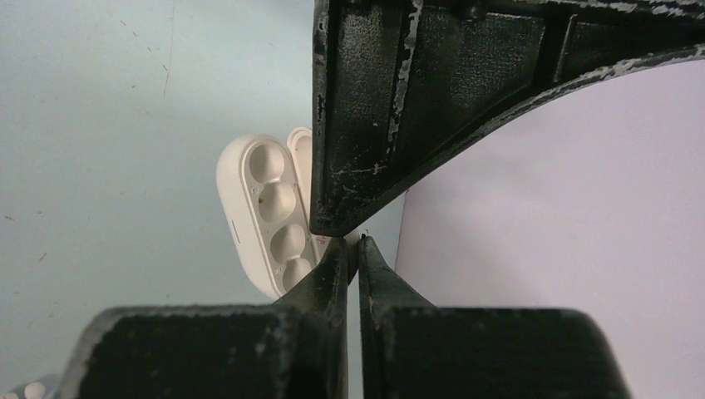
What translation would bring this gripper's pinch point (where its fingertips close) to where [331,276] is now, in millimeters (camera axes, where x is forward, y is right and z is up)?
(-52, -6, -3)

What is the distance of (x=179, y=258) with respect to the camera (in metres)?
0.359

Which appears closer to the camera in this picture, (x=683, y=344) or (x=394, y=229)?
(x=683, y=344)

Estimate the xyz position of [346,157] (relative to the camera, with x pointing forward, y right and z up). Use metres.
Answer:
(0.111, -0.003, 0.013)

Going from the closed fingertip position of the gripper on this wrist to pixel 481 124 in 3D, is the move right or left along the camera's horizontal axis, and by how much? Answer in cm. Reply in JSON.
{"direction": "right", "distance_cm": 3.6}

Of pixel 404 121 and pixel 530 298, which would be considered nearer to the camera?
pixel 404 121

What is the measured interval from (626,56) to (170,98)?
1.184 ft

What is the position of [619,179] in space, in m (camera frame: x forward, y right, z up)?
(0.424, 0.316, 0.026)

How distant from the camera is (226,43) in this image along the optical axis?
1.237 ft

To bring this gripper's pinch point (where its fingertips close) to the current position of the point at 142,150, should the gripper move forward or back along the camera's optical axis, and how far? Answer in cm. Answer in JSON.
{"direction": "forward", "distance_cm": 18.0}

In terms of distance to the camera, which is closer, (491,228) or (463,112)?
(463,112)

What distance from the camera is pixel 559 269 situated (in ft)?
1.492

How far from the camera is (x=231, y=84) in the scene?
384 millimetres

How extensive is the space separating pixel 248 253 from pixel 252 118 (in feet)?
1.001

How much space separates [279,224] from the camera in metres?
0.131

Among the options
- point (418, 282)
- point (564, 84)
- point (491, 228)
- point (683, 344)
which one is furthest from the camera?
point (418, 282)

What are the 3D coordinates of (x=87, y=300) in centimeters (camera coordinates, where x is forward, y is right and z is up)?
(30.8, -23.3, -8.6)

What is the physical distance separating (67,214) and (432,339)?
35.9 centimetres

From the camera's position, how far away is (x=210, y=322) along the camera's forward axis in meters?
0.034

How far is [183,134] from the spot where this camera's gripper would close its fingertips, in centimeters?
27.8

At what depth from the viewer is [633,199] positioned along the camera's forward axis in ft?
1.348

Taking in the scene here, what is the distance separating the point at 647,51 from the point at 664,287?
0.418 metres

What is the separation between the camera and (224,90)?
37.9cm

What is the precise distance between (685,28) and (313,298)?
10.7cm

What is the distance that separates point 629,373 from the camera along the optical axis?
0.392 metres

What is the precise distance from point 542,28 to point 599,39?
1.3 cm

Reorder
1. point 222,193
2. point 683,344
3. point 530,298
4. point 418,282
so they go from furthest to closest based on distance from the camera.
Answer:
point 418,282 > point 530,298 > point 683,344 > point 222,193
